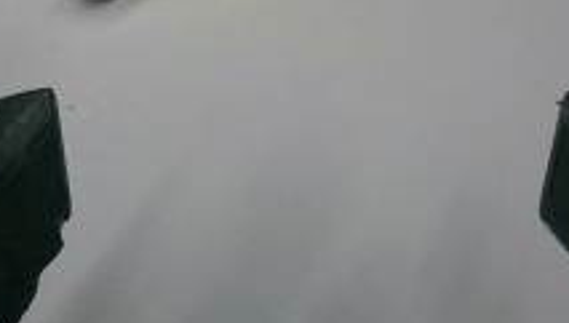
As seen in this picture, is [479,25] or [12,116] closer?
[12,116]

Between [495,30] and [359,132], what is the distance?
63mm

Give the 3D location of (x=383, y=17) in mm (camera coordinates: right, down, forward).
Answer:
(35, -51, 205)

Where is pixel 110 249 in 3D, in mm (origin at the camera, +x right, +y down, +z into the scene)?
(-47, 24, 155)

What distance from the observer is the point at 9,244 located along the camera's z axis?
0.08 metres

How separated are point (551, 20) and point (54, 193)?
0.17m

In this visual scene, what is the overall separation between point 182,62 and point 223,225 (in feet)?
0.24

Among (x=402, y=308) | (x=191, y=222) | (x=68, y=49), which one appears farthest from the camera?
(x=68, y=49)

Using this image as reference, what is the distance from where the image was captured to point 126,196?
0.17 metres

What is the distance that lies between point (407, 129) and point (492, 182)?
0.03 m

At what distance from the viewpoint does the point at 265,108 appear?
183 mm

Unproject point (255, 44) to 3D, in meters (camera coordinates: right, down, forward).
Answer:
(-0.011, -0.042, 0.204)

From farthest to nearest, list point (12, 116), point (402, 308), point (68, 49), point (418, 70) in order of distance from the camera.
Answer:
point (68, 49)
point (418, 70)
point (402, 308)
point (12, 116)

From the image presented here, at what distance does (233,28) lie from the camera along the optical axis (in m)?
0.21

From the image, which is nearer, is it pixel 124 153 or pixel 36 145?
pixel 36 145

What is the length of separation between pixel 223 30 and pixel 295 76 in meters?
0.04

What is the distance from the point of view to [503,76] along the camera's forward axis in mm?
179

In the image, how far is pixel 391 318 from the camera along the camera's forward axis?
13.4 cm

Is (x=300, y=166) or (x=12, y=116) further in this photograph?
(x=300, y=166)

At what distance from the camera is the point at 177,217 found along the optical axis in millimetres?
159

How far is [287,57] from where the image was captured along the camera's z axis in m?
0.20

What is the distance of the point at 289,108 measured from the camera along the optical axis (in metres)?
0.18
